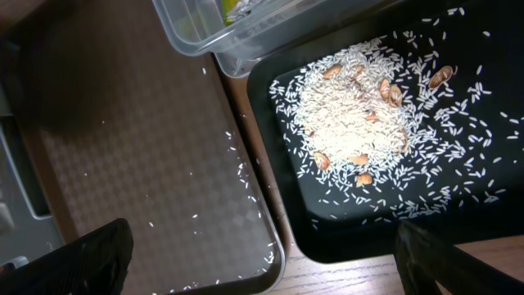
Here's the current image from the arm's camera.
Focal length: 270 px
Horizontal alignment with the black tray at <342, 241> requires moving which way, left or right? Format: JSON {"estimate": "right"}
Moving forward 6 cm along where it's aimed, does the hand stay short of the black tray at <342, 241>? Format: JSON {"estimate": true}
